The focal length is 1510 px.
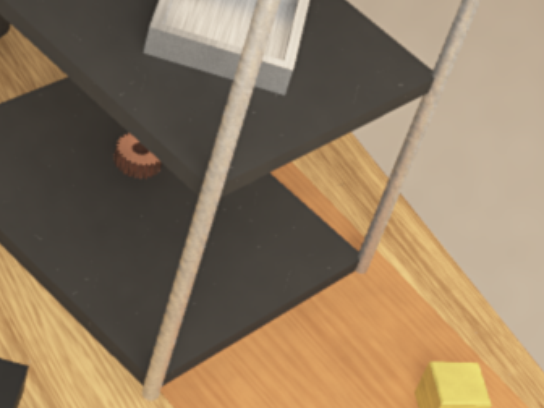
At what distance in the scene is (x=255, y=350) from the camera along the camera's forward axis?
0.991 metres

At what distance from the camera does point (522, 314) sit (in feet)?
6.975

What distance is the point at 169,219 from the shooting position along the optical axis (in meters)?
1.042

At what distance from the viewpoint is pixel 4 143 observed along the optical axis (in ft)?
3.464

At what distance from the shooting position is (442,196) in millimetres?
2267

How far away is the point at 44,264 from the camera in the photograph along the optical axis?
985mm

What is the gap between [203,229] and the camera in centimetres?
83.8

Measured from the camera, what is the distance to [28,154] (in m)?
1.054
